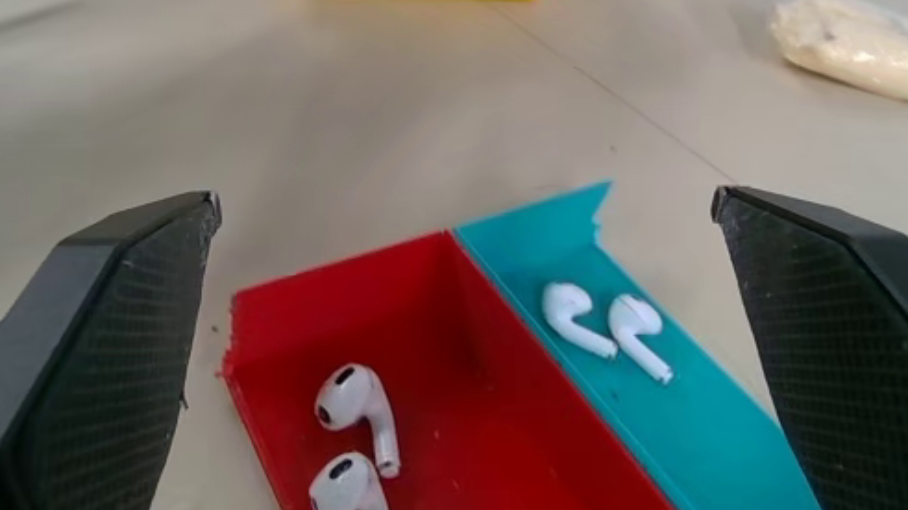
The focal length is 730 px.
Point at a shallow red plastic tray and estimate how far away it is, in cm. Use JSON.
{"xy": [520, 499], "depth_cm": 21.1}
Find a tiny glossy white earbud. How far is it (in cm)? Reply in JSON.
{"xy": [564, 303], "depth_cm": 26.1}
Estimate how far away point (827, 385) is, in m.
0.076
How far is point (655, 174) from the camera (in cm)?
36.0
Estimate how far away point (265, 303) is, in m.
0.214
